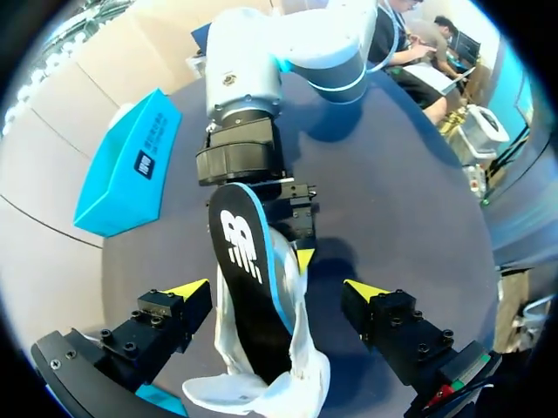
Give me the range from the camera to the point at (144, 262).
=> 316 millimetres.
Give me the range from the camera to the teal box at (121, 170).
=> 251 millimetres.
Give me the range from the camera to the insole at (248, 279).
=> 138 millimetres.
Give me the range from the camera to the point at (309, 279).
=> 234 millimetres.
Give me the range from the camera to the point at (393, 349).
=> 43 millimetres.
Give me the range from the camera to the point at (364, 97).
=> 329 millimetres.
